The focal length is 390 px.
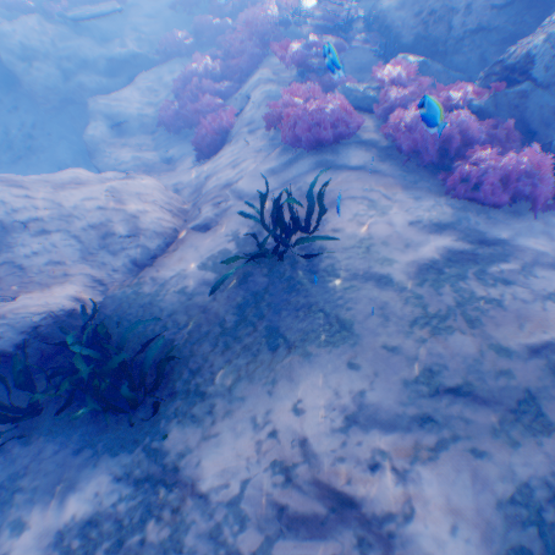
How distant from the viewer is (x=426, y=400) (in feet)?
13.2

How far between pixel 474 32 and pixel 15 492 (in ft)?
39.5

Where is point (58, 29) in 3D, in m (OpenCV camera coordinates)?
(-8.14, -9.13, 15.55)

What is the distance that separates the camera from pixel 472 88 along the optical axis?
305 inches

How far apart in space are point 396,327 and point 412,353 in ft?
1.32

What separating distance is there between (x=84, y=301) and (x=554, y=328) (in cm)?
663

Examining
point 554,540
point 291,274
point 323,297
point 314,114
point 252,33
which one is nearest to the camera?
point 554,540

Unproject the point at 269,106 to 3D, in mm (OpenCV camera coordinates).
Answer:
(-161, -3804, 9150)

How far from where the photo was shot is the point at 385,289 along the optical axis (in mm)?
5075

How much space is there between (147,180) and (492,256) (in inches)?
277

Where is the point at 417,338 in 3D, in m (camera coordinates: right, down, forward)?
(1.65, 0.72, 4.50)

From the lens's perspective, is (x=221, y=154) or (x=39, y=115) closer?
(x=221, y=154)

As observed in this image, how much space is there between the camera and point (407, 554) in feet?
11.0

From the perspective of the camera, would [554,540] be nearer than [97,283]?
Yes

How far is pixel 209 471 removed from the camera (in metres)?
4.22

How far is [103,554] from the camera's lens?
159 inches

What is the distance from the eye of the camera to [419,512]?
3484 mm

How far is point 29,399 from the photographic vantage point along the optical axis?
491 centimetres

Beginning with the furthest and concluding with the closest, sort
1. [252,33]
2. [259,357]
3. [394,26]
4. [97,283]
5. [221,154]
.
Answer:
1. [252,33]
2. [394,26]
3. [221,154]
4. [97,283]
5. [259,357]

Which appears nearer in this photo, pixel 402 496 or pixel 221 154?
pixel 402 496

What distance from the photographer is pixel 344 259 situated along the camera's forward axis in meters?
5.62

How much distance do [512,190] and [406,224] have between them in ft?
6.11

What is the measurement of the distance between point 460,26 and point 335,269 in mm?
7429
